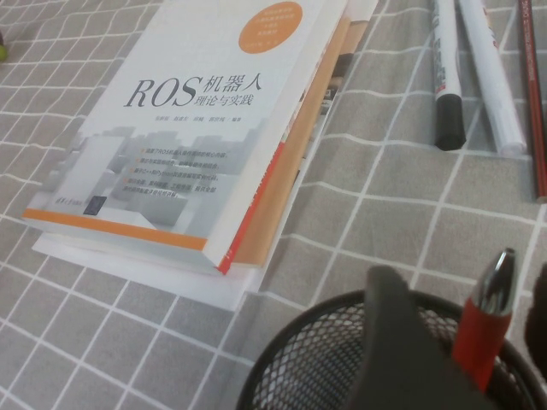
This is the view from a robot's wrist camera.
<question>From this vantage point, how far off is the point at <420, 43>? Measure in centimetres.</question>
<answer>Around 35.2 cm</answer>
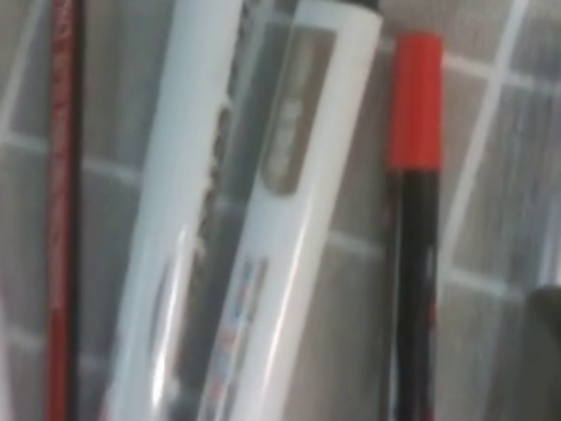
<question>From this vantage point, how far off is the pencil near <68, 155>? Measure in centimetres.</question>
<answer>Around 23.0 cm</answer>
